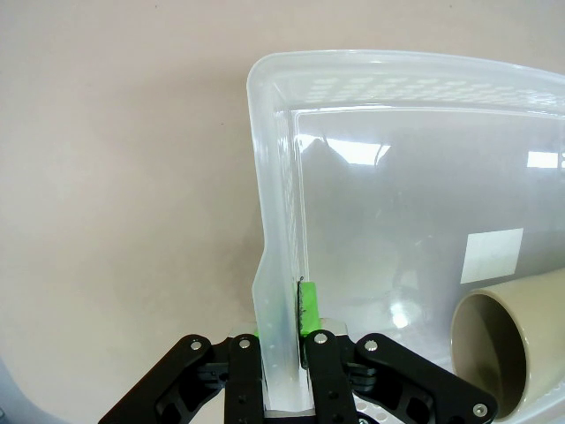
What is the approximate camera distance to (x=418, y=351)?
8.47 inches

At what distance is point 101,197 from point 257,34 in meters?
0.149

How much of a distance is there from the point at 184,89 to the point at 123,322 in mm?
189

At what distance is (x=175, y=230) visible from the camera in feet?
0.666

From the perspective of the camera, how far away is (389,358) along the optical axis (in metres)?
0.093

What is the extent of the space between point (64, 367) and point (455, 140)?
16.45 inches

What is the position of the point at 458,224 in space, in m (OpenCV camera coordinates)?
(0.114, 0.005, 0.186)

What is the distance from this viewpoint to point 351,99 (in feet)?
0.520

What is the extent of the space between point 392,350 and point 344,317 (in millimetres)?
117

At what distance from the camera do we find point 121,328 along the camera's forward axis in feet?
0.772

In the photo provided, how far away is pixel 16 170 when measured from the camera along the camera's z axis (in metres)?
0.200

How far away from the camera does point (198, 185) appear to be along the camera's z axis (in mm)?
192

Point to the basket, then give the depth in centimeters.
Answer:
(397, 177), 18.0 centimeters

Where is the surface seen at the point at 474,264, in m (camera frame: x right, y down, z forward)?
(0.134, 0.033, 0.194)

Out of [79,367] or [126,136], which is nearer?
[126,136]

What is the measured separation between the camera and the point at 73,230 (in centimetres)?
21.0

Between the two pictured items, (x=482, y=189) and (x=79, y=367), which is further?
(x=79, y=367)

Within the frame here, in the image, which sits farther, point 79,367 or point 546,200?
point 79,367
